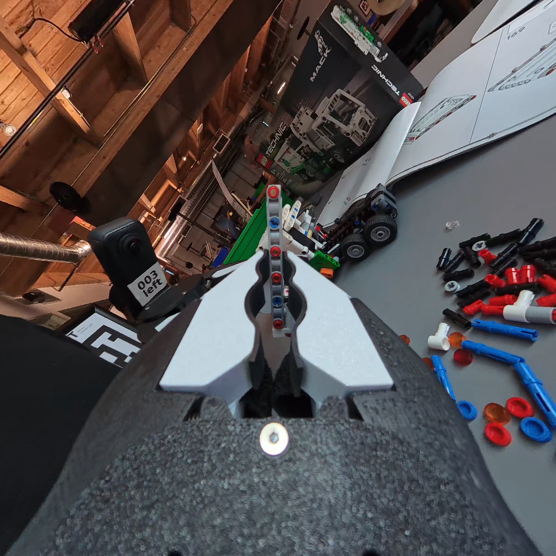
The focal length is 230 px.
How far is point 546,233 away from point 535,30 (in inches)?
9.20

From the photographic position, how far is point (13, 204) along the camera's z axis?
280.1cm

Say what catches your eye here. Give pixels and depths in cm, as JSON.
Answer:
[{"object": "tabletop", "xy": [451, 192], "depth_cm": 19.9}]

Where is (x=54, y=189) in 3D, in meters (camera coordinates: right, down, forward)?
(-2.985, -1.179, 3.109)

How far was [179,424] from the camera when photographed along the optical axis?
55 mm

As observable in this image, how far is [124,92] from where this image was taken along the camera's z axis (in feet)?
11.810

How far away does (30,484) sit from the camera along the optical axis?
154mm

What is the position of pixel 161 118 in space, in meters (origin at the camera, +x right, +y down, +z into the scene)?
(-1.982, -2.704, 3.957)

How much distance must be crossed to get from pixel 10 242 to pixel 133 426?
359.4cm

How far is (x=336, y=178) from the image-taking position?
1.765 ft

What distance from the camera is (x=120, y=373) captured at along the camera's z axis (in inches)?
2.62

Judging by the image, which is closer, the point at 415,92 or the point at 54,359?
the point at 54,359

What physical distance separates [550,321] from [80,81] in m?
4.594

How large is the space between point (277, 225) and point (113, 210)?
15.365 ft

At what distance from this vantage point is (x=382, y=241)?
235 millimetres

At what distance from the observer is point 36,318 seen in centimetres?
310.9

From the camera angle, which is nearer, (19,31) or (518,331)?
(518,331)

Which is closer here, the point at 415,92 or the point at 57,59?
the point at 415,92
